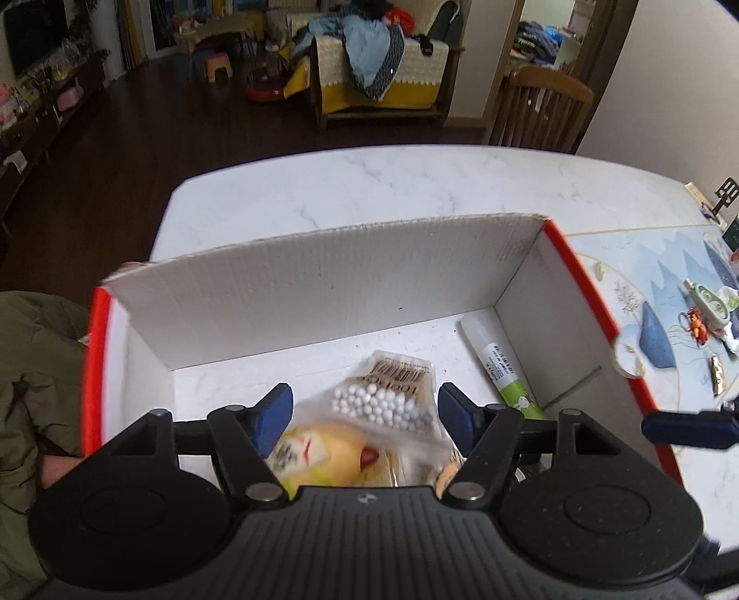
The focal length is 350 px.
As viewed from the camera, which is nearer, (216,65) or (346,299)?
(346,299)

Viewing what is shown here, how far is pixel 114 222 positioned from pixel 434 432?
67.29 inches

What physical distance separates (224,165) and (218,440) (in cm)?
176.5

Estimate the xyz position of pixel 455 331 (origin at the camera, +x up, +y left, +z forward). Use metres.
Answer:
(-0.018, -0.072, 0.275)

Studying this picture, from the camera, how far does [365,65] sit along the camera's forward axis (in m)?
1.311

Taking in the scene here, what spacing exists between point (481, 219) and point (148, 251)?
1.399 meters

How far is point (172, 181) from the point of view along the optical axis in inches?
57.14

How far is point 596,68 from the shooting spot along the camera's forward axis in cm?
167.7

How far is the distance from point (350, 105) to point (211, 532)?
1.912 metres

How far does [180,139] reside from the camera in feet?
5.504

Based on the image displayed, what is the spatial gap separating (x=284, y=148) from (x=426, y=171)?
1467mm

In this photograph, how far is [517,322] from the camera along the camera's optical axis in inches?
10.25

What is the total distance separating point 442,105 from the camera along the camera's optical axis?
1748 millimetres

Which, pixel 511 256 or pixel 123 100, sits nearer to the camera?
pixel 511 256

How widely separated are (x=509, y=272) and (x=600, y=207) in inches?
12.80

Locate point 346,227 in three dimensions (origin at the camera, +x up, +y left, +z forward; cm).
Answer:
(4.2, 1.0, 17.6)

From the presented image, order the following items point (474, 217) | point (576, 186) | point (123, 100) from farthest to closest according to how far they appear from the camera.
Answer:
point (123, 100) > point (576, 186) > point (474, 217)

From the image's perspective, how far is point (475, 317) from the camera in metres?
0.278

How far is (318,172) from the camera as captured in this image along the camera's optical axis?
1.237 feet

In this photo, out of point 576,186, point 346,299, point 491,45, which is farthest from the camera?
point 491,45

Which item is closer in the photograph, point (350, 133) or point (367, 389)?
point (367, 389)

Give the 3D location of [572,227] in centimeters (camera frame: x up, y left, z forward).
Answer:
(10.4, -26.5, 37.9)

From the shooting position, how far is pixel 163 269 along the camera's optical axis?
0.156 meters
